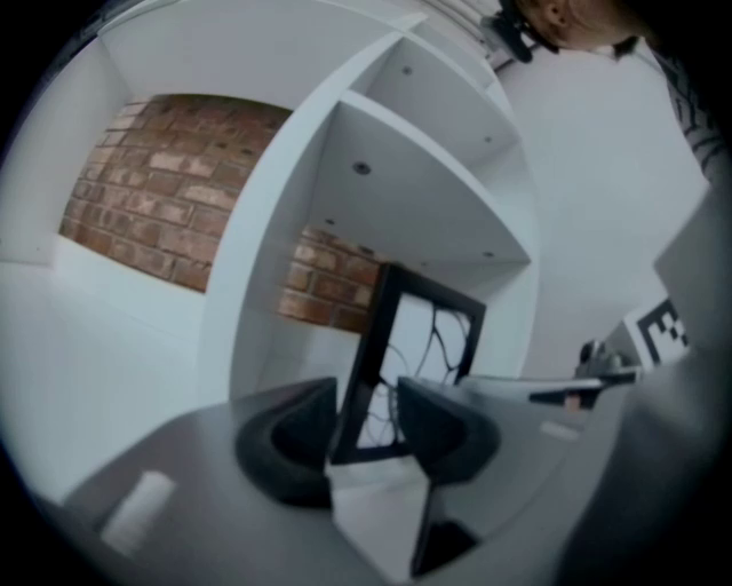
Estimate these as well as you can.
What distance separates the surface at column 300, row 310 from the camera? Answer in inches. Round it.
The camera is 14 inches from the surface at column 300, row 310.
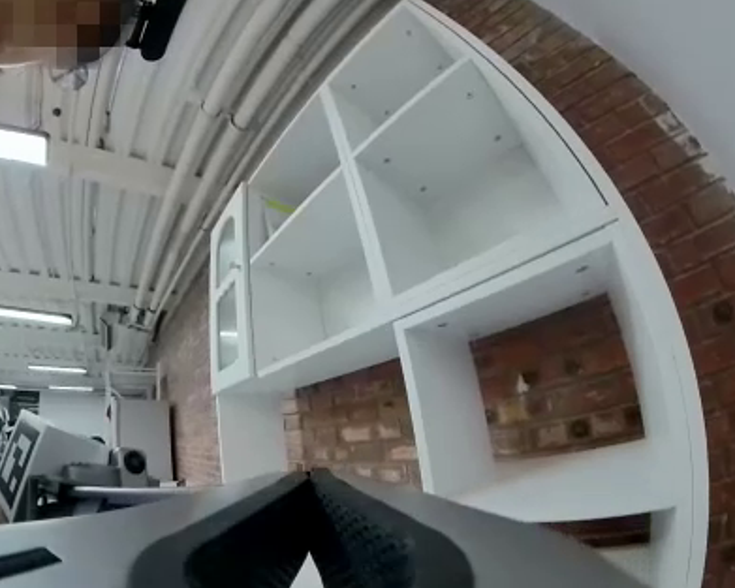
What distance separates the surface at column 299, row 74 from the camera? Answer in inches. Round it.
The camera is 45 inches from the surface at column 299, row 74.
